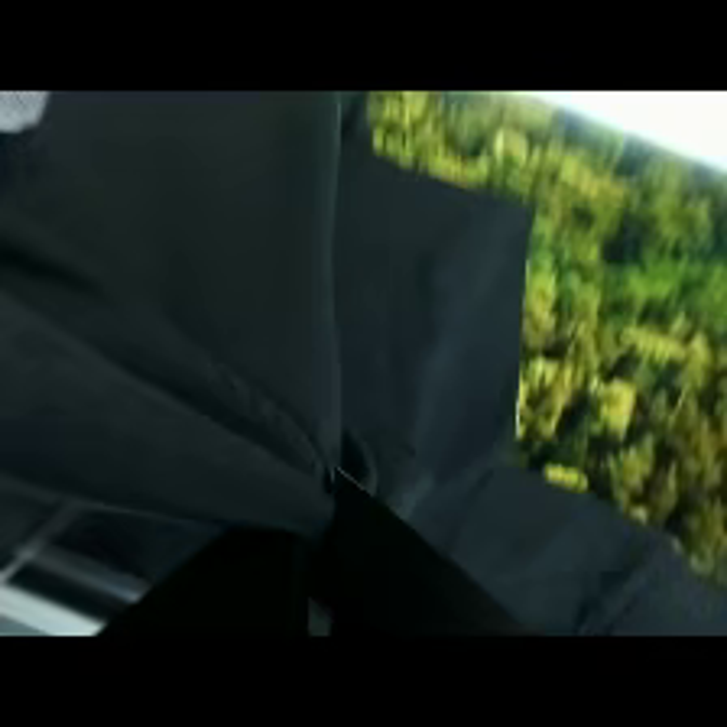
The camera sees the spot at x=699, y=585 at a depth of 31.4 centimeters.
